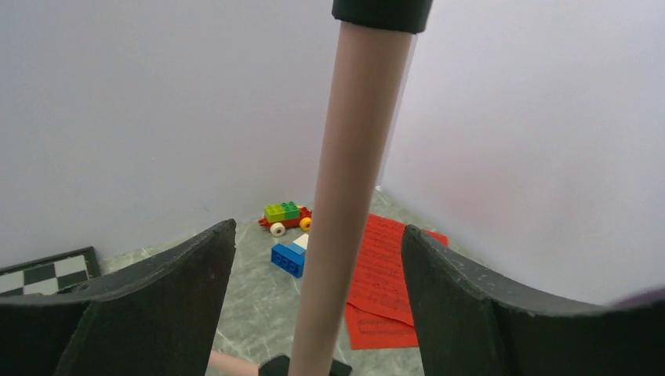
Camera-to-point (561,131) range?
58.8 cm or so.
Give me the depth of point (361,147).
Roughly 10.5 cm.
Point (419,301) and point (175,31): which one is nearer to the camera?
Point (419,301), I think.
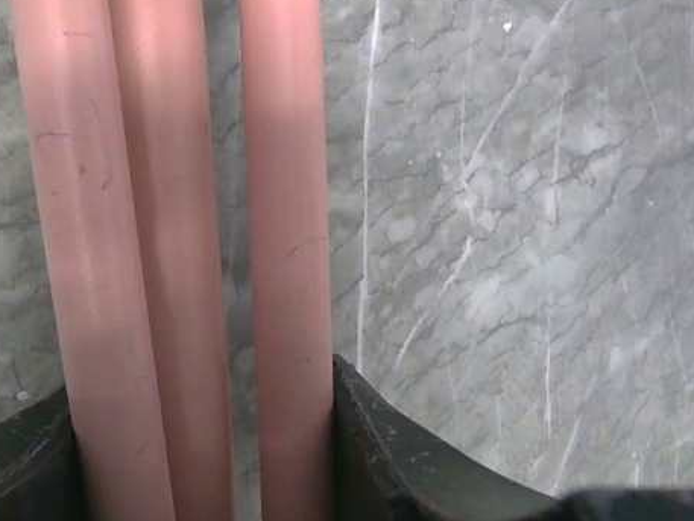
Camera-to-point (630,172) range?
24.6 cm or so.
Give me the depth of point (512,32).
Roughly 21.2 cm.
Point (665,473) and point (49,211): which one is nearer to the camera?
Point (49,211), I think.
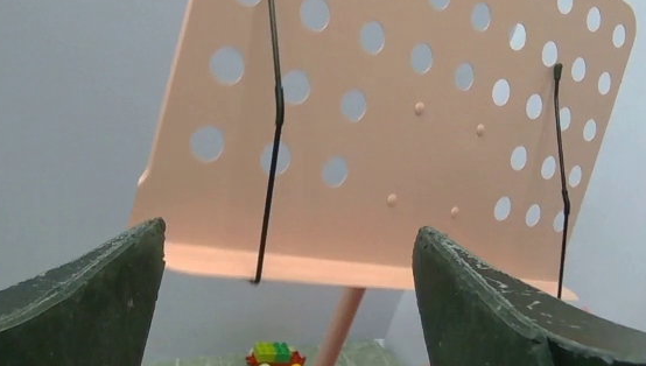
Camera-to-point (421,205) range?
36.5 cm or so.
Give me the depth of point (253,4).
Roughly 26.4 cm.
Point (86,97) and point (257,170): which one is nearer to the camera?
Point (257,170), I think.
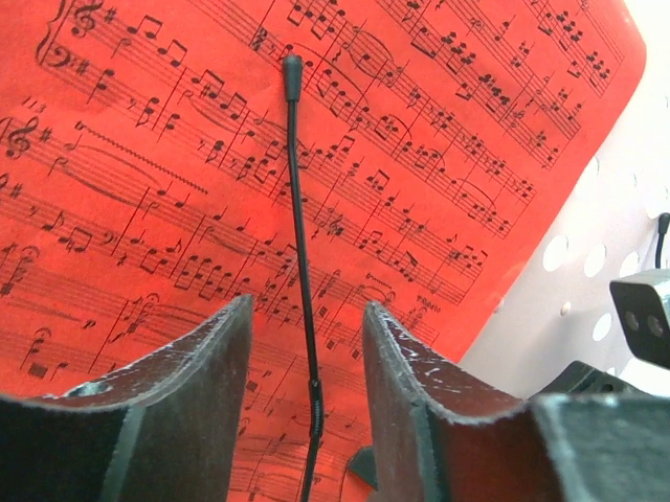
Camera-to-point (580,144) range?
20.6 cm or so.
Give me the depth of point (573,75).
Roughly 18.6 cm.
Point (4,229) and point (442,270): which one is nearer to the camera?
Point (4,229), I think.
